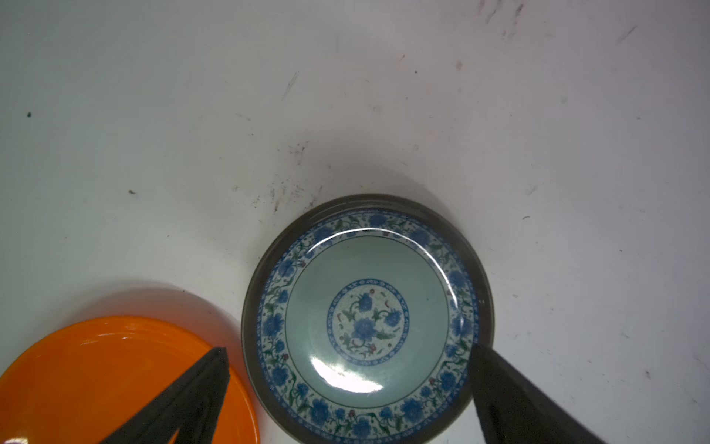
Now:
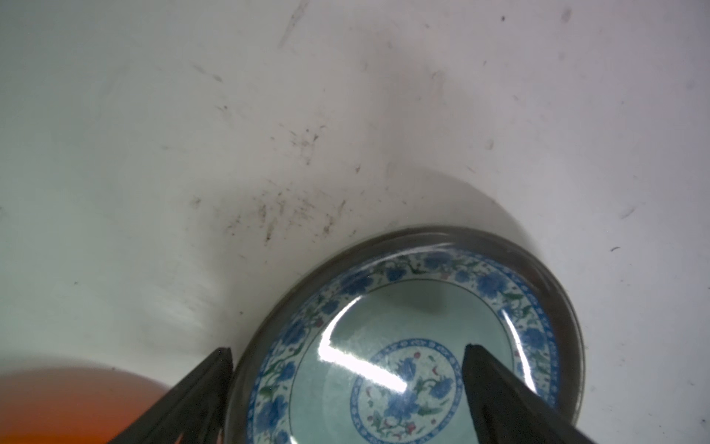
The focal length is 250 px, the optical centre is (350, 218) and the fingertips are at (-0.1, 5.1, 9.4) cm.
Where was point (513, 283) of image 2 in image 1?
[433, 236]
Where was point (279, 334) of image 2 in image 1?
[276, 266]
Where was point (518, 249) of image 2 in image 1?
[432, 213]
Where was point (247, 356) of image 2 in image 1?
[257, 279]
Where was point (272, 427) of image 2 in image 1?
[273, 335]
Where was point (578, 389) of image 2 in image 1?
[496, 319]
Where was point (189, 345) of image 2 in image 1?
[228, 278]
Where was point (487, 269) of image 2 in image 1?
[413, 226]
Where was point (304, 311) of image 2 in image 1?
[292, 253]
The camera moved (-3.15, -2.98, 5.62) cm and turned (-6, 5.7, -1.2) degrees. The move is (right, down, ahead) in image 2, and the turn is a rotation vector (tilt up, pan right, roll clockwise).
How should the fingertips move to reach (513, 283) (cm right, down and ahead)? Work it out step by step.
Same point in image 1: (433, 236)
Lens distortion: small
Corrected for the turn = (433, 236) rotated by (6, -5.7, 1.2) degrees = (406, 211)
Shift in x = 406 - 513 = -107 px
Pixels from centre = 406 - 350 = 56 px
Depth = (focal length · move right - pixels from centre · move ahead) / shift = (250 · (-3.15) - 56 · 5.62) / (-107) = (-787.5 - 314.72) / (-107) = -1102.22 / (-107) = 10.3 cm
Right of the camera ≈ 6.8 cm
Down from the camera ≈ 2.5 cm
Offset = (right, down, depth) - fingertips = (6.8, 2.5, 10.3) - (-0.1, 5.1, 9.4) = (6.9, -2.6, 0.9) cm
If I closed now, would that point be between the fingertips? no
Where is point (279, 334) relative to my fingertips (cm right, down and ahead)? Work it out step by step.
Same point in image 1: (276, 266)
Lens distortion: small
Corrected for the turn = (276, 266) rotated by (6, -5.7, 1.2) degrees = (249, 239)
Shift in y = 239 - 334 = -95 px
Pixels from centre = 239 - 218 = 21 px
Depth = (focal length · move down - pixels from centre · move ahead) / shift = (250 · (-2.98) - 21 · 5.62) / (-95) = (-745 - 118.02) / (-95) = -863.02 / (-95) = 9.1 cm
Right of the camera ≈ -2.6 cm
Down from the camera ≈ 3.9 cm
Offset = (right, down, depth) - fingertips = (-2.6, 3.9, 9.1) - (-0.1, 5.1, 9.4) = (-2.5, -1.2, -0.3) cm
If I closed now, would that point be between the fingertips? maybe
